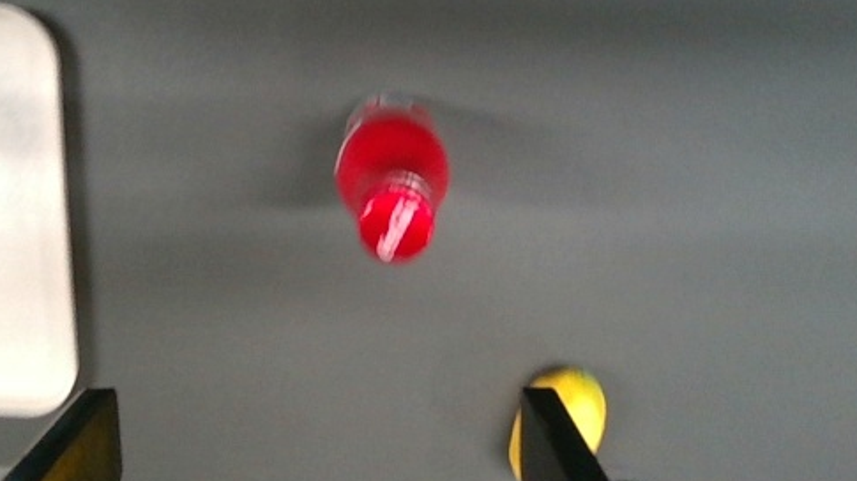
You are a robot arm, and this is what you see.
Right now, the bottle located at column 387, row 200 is 9.2 cm from the gripper tips.
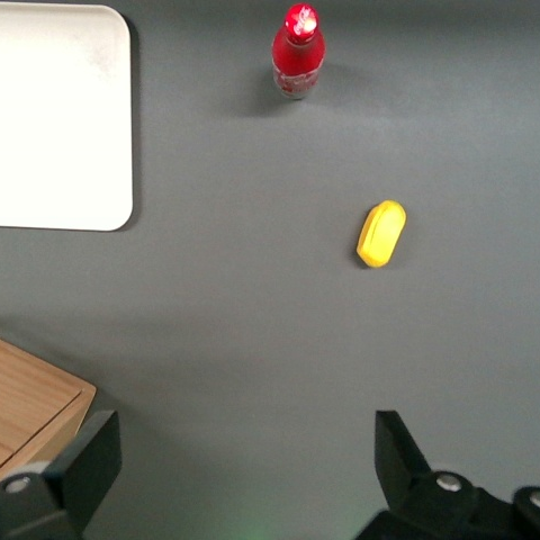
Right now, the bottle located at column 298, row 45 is 32.5 cm from the gripper tips.
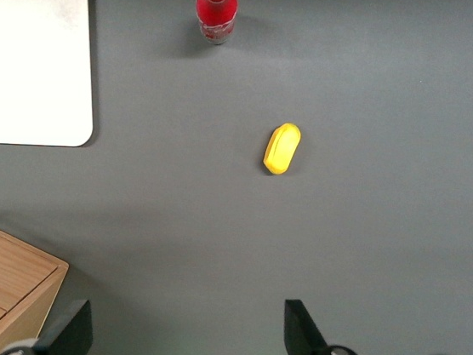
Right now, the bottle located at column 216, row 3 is 32.9 cm from the gripper tips.
